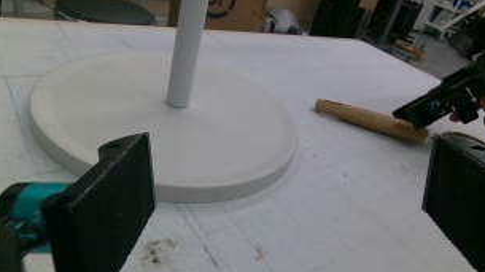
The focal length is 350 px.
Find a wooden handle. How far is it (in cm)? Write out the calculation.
Pixel: (369, 118)
Edges: (315, 101), (426, 138)
Size in the image = √((426 − 315)² + (138 − 101)²) = 117 px
Real size ≈ 12.9 cm
Distance = focal length × real size / size in the image = 350 × 12.9 / 117 = 38.6 cm
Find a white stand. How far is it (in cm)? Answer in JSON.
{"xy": [158, 126], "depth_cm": 25.9}
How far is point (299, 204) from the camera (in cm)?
24.5
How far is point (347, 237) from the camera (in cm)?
22.9
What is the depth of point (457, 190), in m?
0.086
